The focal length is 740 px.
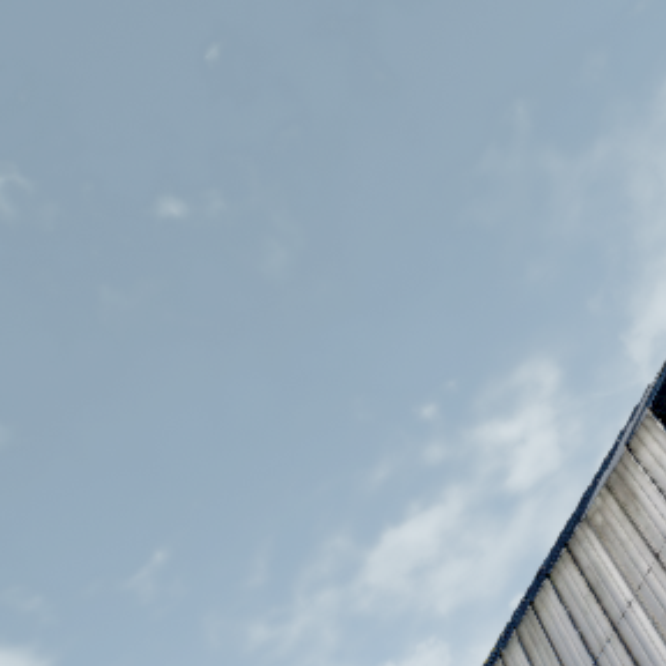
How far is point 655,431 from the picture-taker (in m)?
19.6

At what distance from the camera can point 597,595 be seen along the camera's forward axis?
21461 mm

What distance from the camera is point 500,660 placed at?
84.8 feet

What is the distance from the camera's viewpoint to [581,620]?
22.1 metres

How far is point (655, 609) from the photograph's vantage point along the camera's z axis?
19.3 metres

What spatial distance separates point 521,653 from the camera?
81.7 ft

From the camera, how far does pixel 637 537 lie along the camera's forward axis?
789 inches
